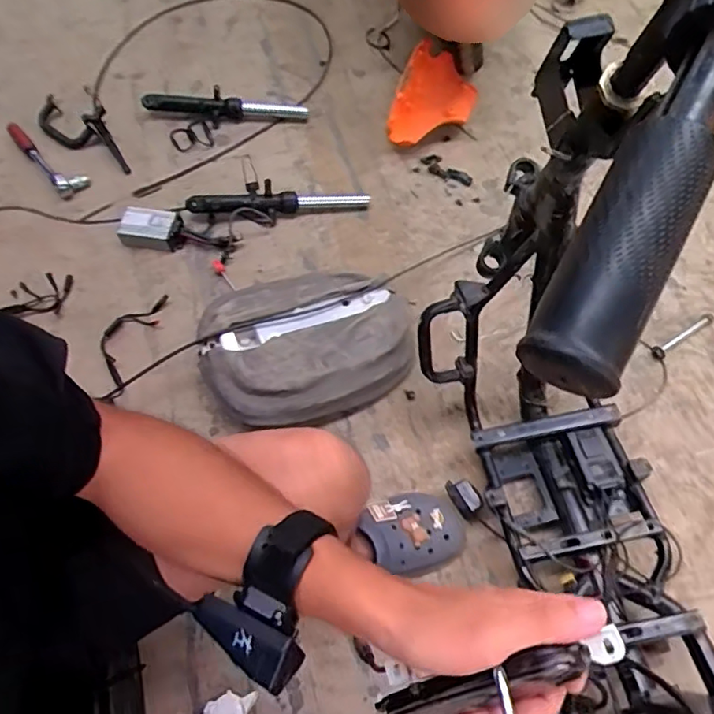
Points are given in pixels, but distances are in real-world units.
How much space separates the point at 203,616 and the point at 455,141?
41.93 inches

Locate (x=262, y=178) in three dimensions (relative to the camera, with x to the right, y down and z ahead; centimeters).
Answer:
(-18.1, -34.0, 106.7)

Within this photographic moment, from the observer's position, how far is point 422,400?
3.059ft

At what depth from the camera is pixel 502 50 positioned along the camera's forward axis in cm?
125.1

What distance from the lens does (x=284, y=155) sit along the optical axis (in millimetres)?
1106

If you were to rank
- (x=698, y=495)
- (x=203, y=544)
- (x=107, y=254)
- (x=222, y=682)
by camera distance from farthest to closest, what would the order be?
(x=107, y=254)
(x=698, y=495)
(x=222, y=682)
(x=203, y=544)

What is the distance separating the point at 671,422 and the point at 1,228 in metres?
1.211

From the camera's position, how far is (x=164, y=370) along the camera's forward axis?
88.4cm

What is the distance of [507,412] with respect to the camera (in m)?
0.946

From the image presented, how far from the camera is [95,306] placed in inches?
37.12

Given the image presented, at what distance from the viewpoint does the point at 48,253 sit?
99.6cm

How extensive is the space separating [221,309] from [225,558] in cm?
58.4

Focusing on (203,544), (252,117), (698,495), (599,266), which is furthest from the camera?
(252,117)

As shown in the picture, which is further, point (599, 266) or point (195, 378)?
point (195, 378)

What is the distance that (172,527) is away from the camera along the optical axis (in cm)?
35.5

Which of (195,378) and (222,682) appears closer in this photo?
(222,682)

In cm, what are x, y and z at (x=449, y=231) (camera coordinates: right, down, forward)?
(17.6, -23.9, 106.4)

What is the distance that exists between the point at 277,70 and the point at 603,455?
3.133 feet

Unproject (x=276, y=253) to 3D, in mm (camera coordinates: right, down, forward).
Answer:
(-147, -188, 1018)

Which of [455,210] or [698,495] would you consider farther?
[455,210]

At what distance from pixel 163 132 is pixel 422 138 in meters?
0.512

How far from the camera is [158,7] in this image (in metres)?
1.157

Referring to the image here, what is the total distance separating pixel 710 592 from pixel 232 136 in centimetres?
111.8
